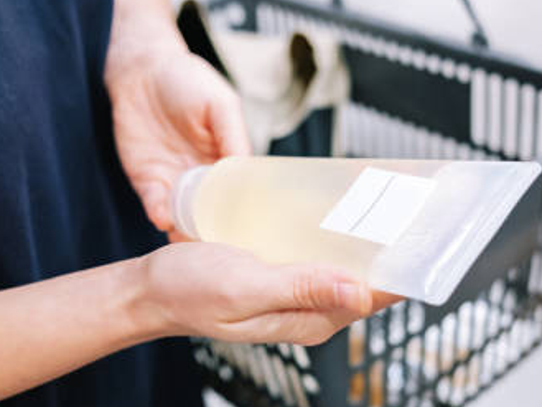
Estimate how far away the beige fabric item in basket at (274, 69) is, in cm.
91.2
